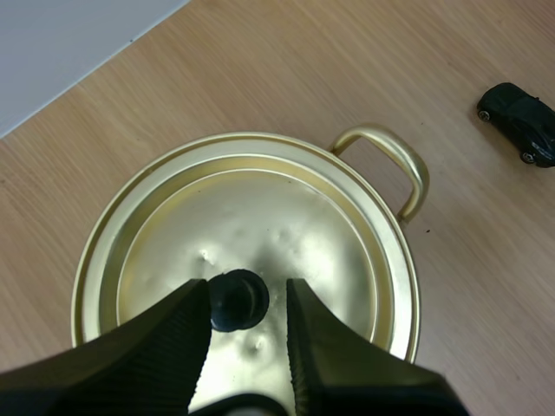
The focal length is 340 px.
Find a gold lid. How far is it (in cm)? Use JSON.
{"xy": [261, 217], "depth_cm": 17.7}
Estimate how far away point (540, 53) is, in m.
0.25
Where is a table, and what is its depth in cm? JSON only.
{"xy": [303, 70], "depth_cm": 26.6}
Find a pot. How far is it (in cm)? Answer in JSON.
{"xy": [395, 259], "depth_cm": 16.4}
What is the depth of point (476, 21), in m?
0.26
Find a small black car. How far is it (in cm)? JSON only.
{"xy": [519, 122], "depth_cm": 22.5}
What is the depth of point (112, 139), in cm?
26.9
